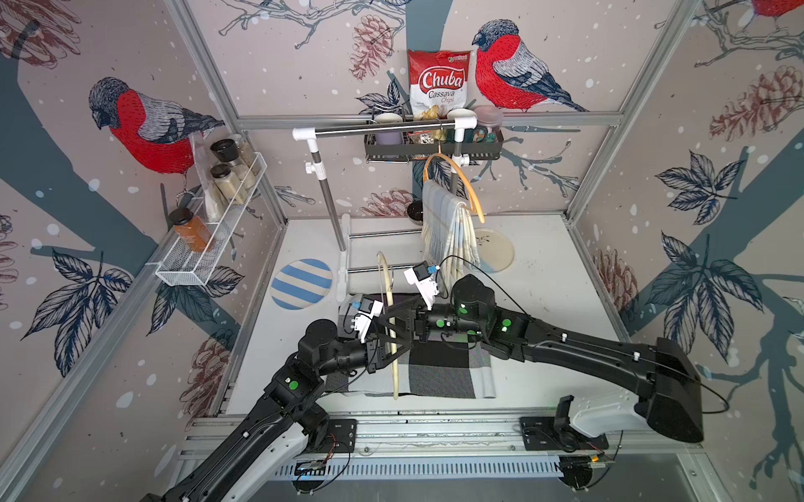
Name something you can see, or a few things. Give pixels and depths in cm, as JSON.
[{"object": "blue cream striped round mat", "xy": [299, 284], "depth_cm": 103.6}]
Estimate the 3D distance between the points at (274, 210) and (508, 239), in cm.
92.2
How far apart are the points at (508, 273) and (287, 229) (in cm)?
85.8
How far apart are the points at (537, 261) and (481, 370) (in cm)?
46.6
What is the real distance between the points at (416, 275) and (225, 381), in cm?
71.2
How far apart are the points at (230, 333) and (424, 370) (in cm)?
60.7
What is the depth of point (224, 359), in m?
0.900
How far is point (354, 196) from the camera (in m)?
1.220
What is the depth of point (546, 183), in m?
1.205
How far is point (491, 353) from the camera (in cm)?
55.1
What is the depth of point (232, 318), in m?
0.952
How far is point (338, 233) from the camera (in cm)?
99.1
